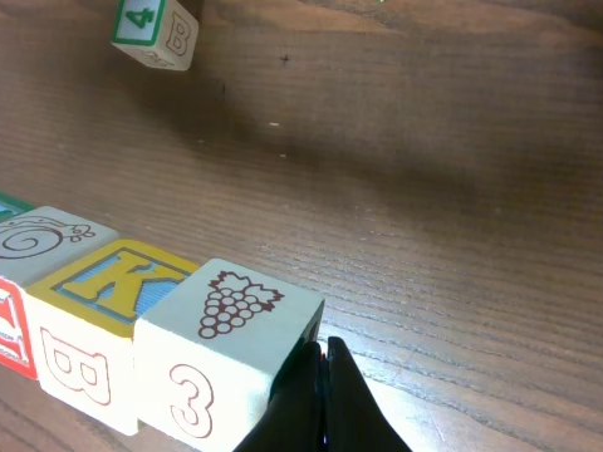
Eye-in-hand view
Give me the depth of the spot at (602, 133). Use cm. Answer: 17 centimeters
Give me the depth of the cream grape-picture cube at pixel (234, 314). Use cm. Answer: 9 centimeters
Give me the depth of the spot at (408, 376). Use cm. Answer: 19 centimeters
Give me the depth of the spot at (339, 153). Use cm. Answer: 20 centimeters
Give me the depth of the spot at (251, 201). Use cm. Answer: 21 centimeters
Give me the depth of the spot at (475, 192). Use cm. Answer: 18 centimeters
